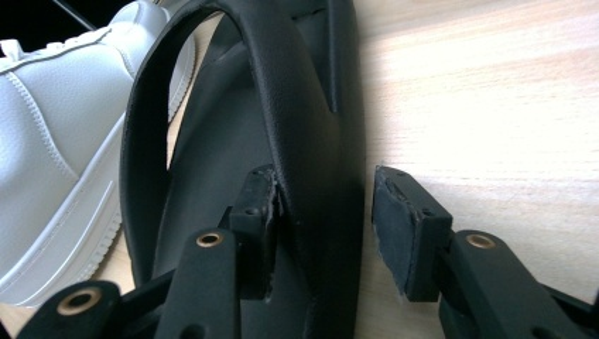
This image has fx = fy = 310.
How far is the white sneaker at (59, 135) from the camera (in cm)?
21.3
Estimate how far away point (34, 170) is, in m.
0.17
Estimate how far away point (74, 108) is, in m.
0.19
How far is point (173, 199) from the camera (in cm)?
18.0
